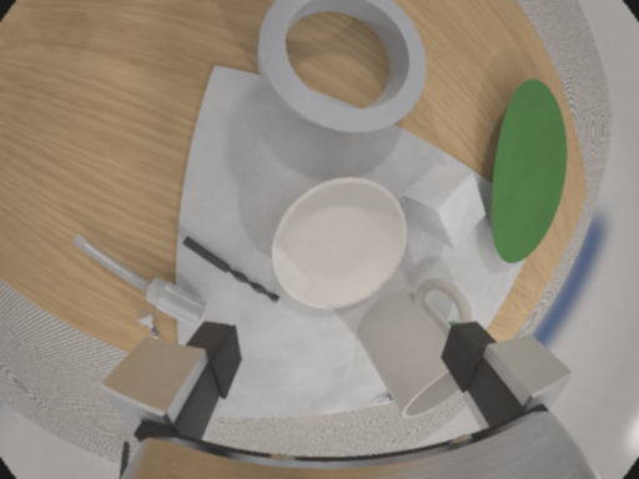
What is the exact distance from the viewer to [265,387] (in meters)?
0.226

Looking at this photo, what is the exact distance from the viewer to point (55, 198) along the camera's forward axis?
10.0 cm

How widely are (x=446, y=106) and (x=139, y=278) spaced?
26.7cm

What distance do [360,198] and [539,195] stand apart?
29.5 centimetres

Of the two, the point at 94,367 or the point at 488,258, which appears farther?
the point at 94,367

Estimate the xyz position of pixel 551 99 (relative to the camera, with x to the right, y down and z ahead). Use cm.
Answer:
(29.8, -18.0, 16.5)

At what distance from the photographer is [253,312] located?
0.181 meters

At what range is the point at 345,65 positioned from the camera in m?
0.128

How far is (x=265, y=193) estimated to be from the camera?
0.486 ft

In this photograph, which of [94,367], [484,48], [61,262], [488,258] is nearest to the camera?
[61,262]

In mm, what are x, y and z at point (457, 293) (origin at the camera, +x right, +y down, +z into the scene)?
(100, 39, 152)

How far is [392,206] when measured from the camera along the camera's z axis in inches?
6.26

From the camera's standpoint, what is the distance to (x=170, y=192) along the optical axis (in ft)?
0.432

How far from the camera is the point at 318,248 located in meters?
0.170

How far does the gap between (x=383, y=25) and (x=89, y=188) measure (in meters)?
0.227

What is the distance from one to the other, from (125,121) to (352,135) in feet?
0.495

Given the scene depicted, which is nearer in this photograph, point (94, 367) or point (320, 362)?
point (320, 362)
